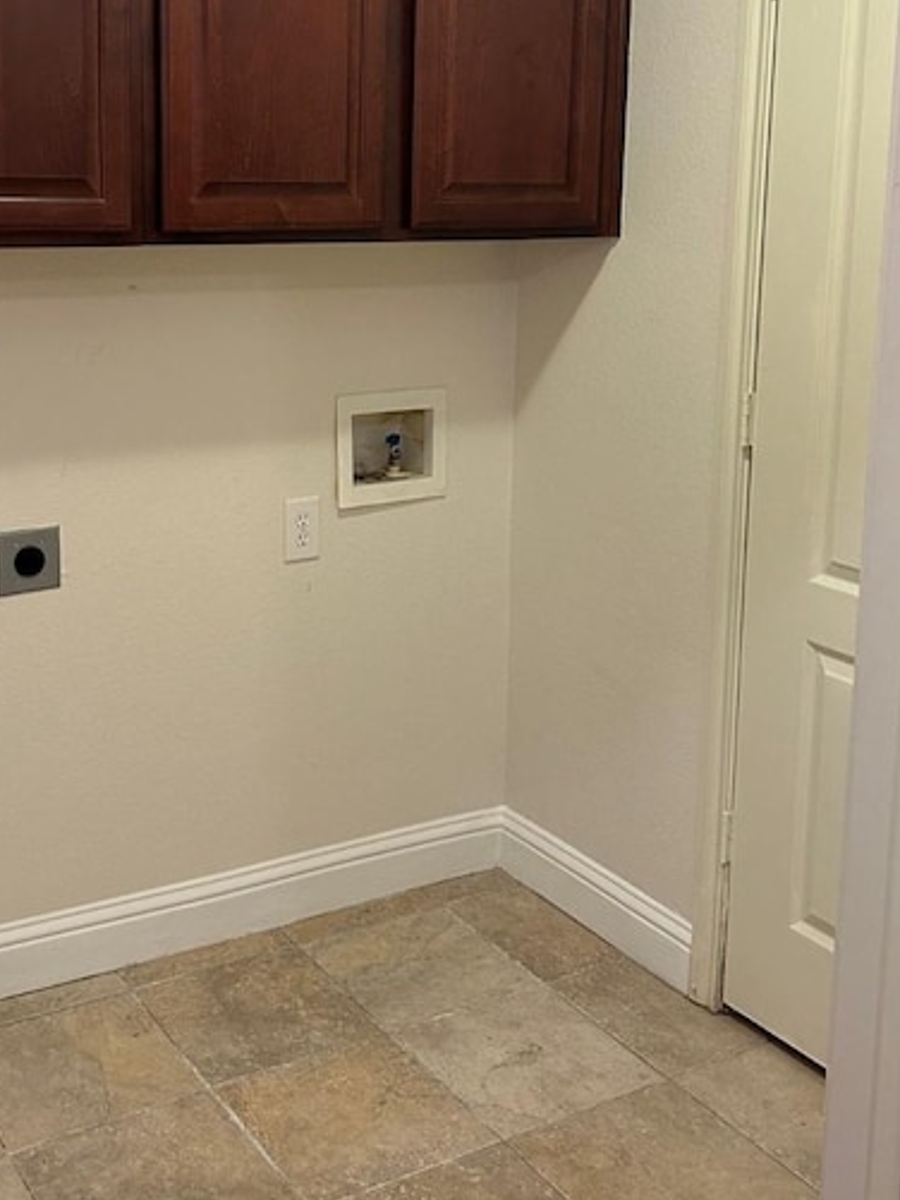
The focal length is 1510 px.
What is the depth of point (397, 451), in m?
3.101
